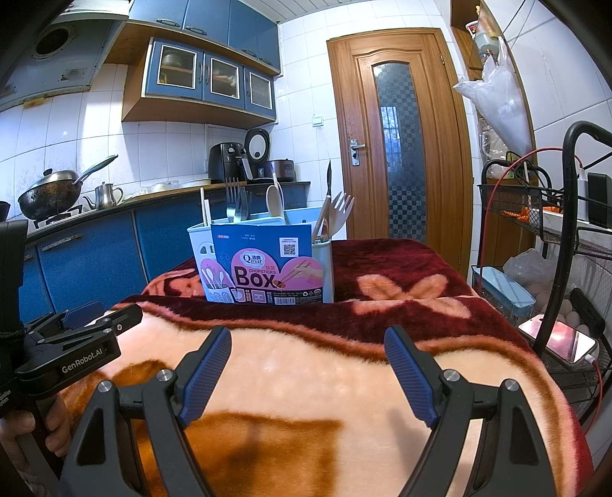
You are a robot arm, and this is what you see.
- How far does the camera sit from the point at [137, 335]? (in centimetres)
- The camera is 22.8 cm from the point at [137, 335].
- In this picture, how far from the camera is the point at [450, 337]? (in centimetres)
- Roughly 18.6 cm from the viewpoint.
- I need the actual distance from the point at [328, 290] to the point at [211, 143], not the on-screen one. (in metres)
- They're about 1.581 m apart.
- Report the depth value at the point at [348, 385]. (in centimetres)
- 15.6 cm.
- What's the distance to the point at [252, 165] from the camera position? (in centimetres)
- About 146.8 cm.
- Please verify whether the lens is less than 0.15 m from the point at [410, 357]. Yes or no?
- Yes.
